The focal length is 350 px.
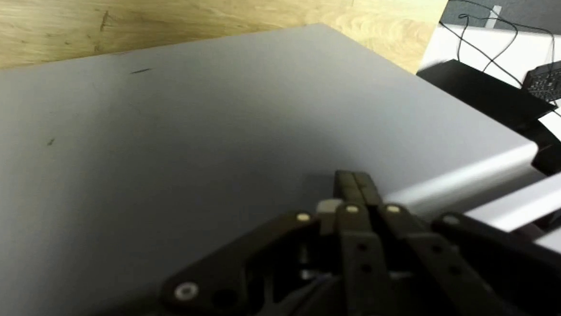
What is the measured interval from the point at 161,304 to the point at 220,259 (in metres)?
0.02

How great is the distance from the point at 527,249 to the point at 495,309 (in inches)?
1.65

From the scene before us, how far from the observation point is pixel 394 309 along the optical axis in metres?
0.07

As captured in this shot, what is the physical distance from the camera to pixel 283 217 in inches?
4.79

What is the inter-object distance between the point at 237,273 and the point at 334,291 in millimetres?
29

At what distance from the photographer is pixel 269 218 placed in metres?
0.16

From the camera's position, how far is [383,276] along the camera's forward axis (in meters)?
0.09

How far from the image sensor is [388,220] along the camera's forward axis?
122 millimetres

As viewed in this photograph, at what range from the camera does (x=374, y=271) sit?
3.45 inches

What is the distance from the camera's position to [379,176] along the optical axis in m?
0.19

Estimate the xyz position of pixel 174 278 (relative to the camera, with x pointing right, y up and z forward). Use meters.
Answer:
(-0.028, -0.032, 0.093)

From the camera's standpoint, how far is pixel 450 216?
121mm

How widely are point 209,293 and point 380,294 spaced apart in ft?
0.14

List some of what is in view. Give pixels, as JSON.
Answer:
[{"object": "keyboard", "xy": [557, 79]}]

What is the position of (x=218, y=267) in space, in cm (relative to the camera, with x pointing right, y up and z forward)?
(-1.7, -3.0, 9.6)
